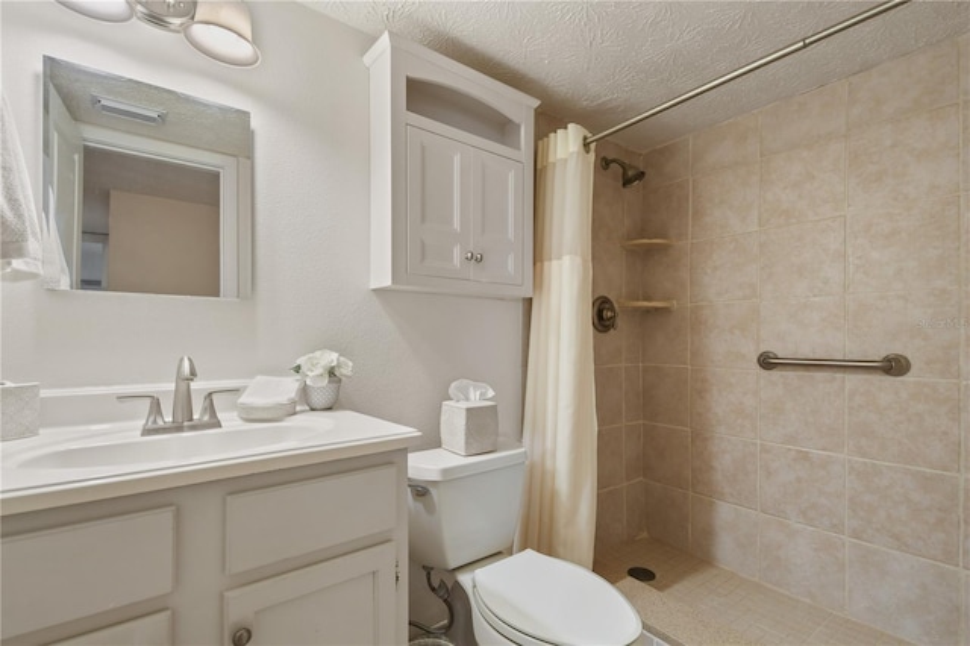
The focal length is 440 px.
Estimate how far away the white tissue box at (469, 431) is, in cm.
146.8
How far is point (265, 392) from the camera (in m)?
1.244
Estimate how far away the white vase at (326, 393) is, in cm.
135.0
